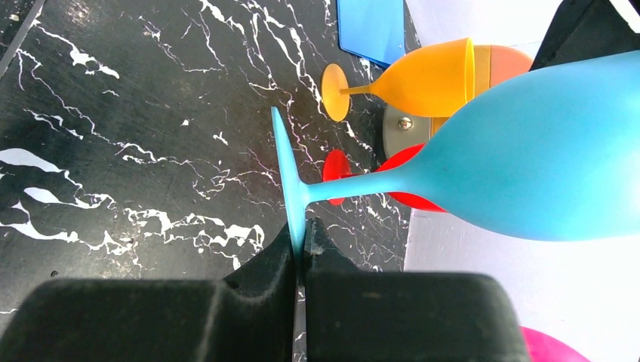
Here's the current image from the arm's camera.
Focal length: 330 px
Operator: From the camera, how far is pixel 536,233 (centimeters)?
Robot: ~12.6 centimeters
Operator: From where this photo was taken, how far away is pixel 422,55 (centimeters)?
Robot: ~35.2 centimeters
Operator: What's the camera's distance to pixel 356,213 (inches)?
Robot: ~19.8 inches
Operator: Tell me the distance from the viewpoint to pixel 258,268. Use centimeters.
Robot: ~8.5 centimeters
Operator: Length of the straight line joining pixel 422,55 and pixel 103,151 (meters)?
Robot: ~0.312 meters
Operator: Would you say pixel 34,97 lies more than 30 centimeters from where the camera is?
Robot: nope
